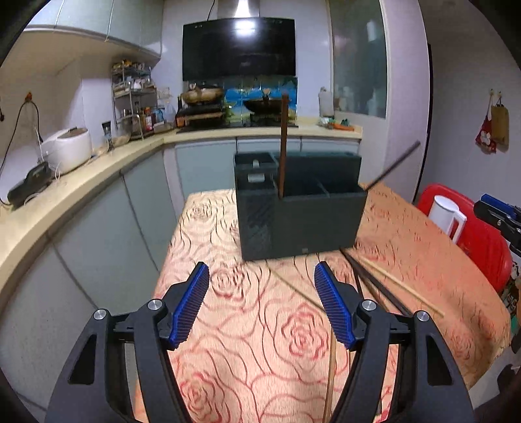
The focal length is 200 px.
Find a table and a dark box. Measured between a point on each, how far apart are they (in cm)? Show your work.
Table: pixel (247, 325), depth ≈ 22.8 cm
Dark box: pixel (303, 211), depth ≈ 28.8 cm
Difference across the image ≈ 16.6 cm
Depth difference = 28.8 − 22.8 = 6.0 cm
Distance = √(difference across the image² + depth difference²) = √(16.6² + 6.0²) = 17.7 cm
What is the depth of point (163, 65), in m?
1.16
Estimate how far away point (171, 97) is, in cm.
131.7
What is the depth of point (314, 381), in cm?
15.8
